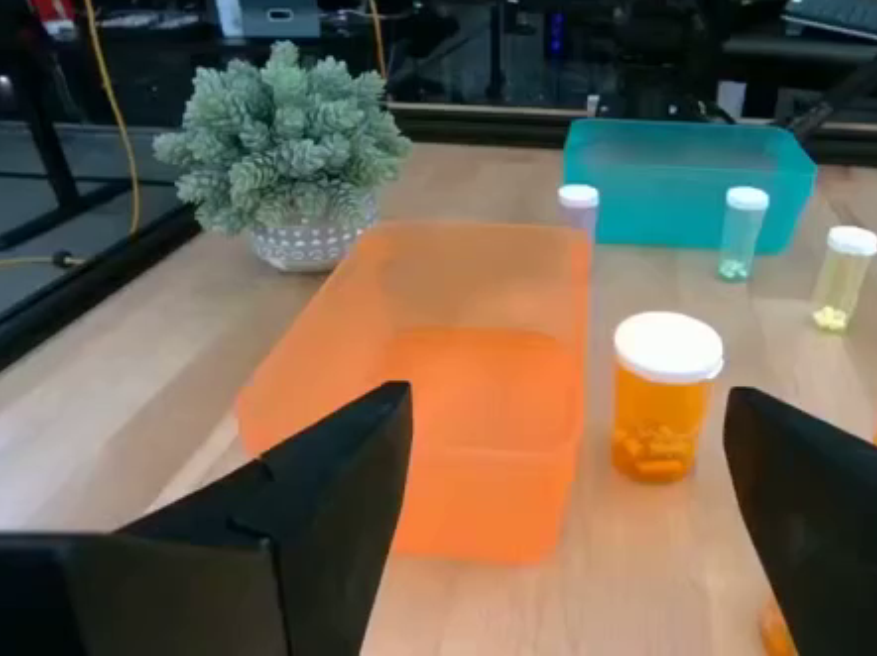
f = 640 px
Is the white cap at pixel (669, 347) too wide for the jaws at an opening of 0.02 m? yep
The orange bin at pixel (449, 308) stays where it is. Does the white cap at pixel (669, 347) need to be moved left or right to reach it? left
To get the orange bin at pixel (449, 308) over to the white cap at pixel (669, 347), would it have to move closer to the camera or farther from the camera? closer
